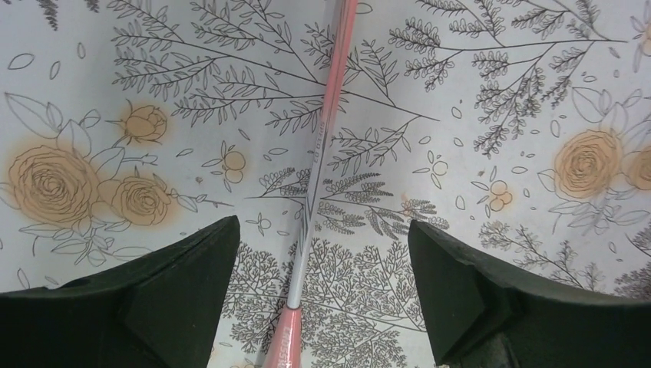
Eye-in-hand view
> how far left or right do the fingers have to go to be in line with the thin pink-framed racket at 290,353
Left: 0.020 m.
